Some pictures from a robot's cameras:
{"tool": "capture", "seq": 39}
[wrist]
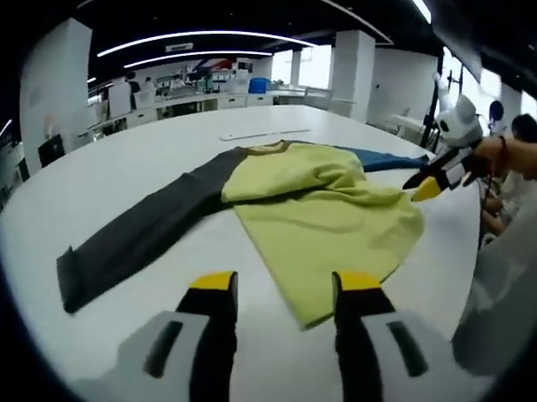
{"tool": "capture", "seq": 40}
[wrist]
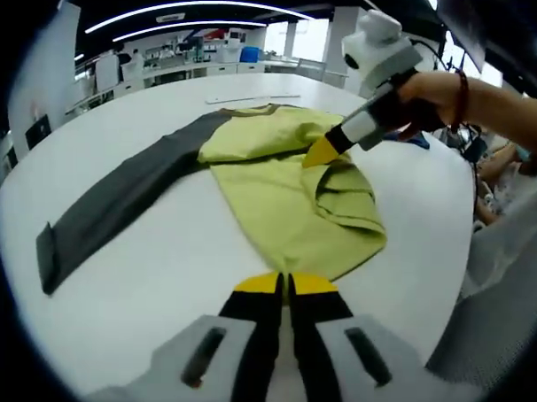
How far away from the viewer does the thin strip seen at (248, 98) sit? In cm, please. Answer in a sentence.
The distance from the camera to the thin strip seen at (248, 98) is 45.6 centimeters.
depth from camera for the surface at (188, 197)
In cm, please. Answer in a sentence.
From where the picture was taken, the surface at (188, 197) is about 17.9 centimeters away.
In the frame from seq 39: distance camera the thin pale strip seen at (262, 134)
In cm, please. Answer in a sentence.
The thin pale strip seen at (262, 134) appears at a camera distance of 51.6 centimeters.
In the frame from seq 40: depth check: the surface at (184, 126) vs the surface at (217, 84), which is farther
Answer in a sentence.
From the camera's viewpoint, the farther of the surface at (184, 126) and the surface at (217, 84) is the surface at (217, 84).
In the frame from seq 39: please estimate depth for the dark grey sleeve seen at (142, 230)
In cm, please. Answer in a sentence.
The dark grey sleeve seen at (142, 230) appears at a camera distance of 19.3 centimeters.
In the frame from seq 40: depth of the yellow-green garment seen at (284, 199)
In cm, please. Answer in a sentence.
Seen from the camera, the yellow-green garment seen at (284, 199) lies at a depth of 17.7 centimeters.
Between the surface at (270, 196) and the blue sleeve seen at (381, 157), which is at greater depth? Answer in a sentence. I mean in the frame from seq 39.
Of the surface at (270, 196) and the blue sleeve seen at (381, 157), the more distant from the viewpoint is the blue sleeve seen at (381, 157).
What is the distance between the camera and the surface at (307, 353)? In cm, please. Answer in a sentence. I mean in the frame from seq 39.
The camera depth at the surface at (307, 353) is 10.0 centimeters.
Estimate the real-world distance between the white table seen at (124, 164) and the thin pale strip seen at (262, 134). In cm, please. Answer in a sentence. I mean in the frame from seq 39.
The actual distance between the white table seen at (124, 164) and the thin pale strip seen at (262, 134) is close to 39.9 centimeters.
